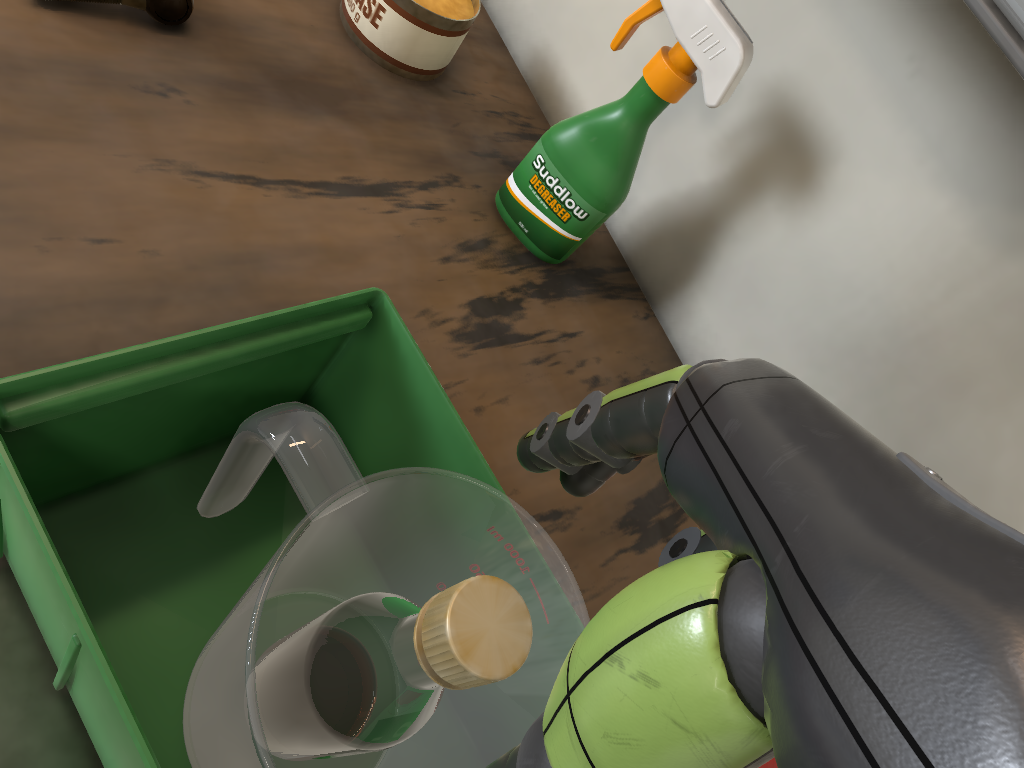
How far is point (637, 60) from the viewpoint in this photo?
600mm

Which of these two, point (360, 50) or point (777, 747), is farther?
point (360, 50)

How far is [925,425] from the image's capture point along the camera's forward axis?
48.6 cm

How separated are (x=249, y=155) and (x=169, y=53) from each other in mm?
88

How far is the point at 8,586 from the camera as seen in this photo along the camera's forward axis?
0.921ft

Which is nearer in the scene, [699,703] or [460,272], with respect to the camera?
[699,703]

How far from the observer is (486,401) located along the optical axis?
0.471 m

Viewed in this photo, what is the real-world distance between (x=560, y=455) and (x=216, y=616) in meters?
0.209

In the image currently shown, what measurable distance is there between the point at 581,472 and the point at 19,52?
0.420 m

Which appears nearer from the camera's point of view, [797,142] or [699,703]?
[699,703]

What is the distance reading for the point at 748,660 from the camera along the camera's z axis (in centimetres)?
8.8

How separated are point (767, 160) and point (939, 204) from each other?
5.06 inches

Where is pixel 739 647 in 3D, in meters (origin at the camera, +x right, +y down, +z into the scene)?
(0.030, 0.034, 0.089)

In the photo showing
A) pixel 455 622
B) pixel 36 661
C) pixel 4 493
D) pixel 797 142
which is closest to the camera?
pixel 455 622

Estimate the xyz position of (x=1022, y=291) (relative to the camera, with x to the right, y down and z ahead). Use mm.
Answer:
(324, -59, 431)

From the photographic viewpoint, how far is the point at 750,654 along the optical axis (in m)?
0.088

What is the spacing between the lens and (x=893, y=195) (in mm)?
473

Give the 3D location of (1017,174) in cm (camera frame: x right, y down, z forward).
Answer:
(31.4, -13.0, 42.1)

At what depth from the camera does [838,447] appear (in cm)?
10.1

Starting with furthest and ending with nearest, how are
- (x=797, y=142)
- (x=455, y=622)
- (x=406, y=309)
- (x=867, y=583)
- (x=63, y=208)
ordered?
1. (x=797, y=142)
2. (x=406, y=309)
3. (x=63, y=208)
4. (x=455, y=622)
5. (x=867, y=583)

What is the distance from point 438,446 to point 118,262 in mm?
218

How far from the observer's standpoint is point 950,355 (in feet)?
1.530

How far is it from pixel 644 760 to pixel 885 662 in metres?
0.040
